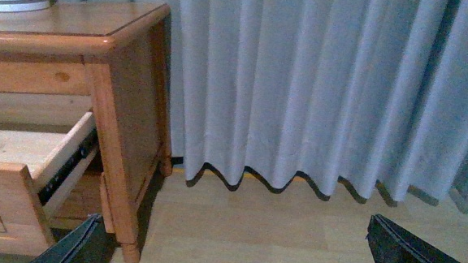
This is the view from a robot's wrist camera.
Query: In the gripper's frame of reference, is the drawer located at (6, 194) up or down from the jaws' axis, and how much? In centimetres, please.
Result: Down 15.3 cm
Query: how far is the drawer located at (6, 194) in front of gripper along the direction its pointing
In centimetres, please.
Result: About 21.6 cm
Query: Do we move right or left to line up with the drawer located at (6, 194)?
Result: Left
